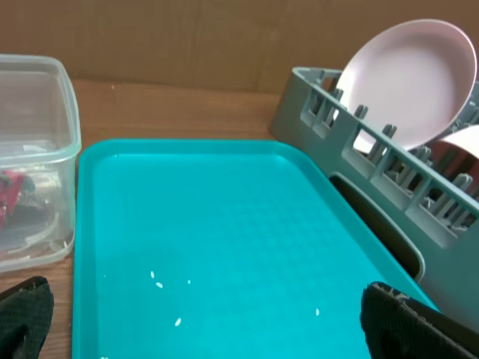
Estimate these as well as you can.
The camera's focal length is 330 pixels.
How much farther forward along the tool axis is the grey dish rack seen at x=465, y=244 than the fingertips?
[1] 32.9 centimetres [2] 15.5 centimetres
[2] 15.5 centimetres
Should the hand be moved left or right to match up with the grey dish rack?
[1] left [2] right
[2] right
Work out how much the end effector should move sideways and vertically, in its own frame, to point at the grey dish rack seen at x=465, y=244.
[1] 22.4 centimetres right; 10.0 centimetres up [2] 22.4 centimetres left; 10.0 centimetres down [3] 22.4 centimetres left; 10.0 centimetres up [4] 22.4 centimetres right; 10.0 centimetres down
[4] 22.4 centimetres right; 10.0 centimetres down
